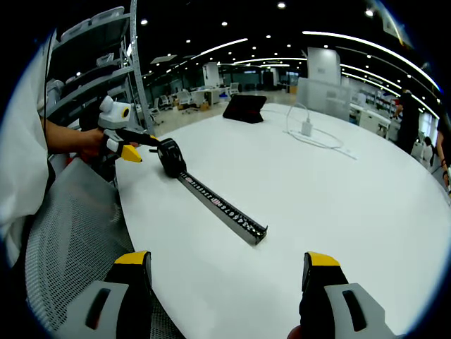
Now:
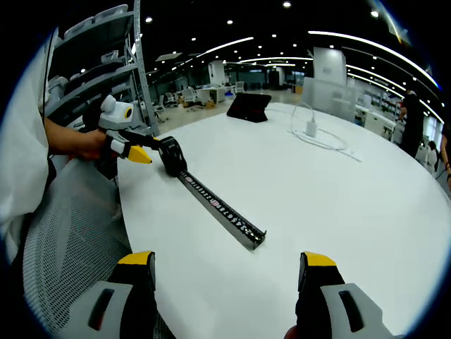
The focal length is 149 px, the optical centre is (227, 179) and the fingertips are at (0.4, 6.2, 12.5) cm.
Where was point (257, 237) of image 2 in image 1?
[259, 232]
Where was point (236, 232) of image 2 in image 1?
[238, 228]
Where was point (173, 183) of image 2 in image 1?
[172, 183]
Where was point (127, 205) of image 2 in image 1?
[127, 206]
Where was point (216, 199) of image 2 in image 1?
[217, 198]
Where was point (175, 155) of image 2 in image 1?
[175, 156]
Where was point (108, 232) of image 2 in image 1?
[109, 234]
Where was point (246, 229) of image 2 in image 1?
[248, 225]
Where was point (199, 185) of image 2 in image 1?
[199, 185]
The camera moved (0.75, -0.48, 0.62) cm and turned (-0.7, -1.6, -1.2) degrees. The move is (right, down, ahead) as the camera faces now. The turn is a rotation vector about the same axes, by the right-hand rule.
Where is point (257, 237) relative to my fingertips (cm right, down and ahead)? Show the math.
In image 1: (259, 232)
Lens distortion: small
With the camera's turn undone = (259, 232) rotated by (0.7, 1.6, 1.2) degrees = (262, 231)
Disparity in y = 231 − 237 = -6 px, too small to triangulate
Depth ≈ 18.5 cm
Right of the camera ≈ 4.0 cm
Down from the camera ≈ 7.7 cm
Offset = (right, down, depth) − fingertips = (4.0, 7.7, 18.5) − (0.4, 6.2, 12.5) = (3.6, 1.5, 6.0) cm
Between the fingers? no
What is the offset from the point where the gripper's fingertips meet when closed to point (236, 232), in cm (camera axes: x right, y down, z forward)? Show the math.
In image 1: (238, 228)
Lens distortion: small
With the camera's turn undone = (238, 228) rotated by (0.7, 1.6, 1.2) degrees = (241, 226)
Disparity in y = 226 − 232 = -6 px, too small to triangulate
Depth ≈ 20.4 cm
Right of the camera ≈ 1.3 cm
Down from the camera ≈ 7.5 cm
Offset = (right, down, depth) − fingertips = (1.3, 7.5, 20.4) − (0.4, 6.2, 12.5) = (0.9, 1.3, 7.9) cm
Between the fingers? no
